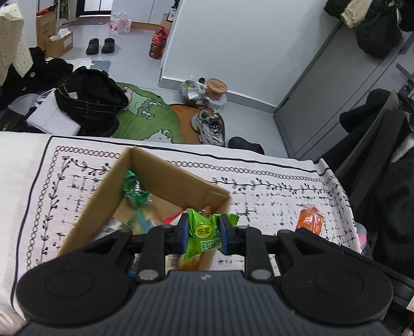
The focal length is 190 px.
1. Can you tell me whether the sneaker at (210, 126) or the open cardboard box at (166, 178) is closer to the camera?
The open cardboard box is nearer the lens.
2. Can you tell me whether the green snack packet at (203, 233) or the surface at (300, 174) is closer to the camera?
The green snack packet at (203, 233) is nearer the lens.
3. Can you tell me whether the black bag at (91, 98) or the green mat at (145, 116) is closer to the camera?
The black bag is nearer the lens.
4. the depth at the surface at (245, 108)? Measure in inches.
I'd say 54 inches.
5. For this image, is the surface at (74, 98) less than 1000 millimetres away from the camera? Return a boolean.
True
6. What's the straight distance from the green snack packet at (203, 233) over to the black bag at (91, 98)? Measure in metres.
Approximately 0.89 metres.
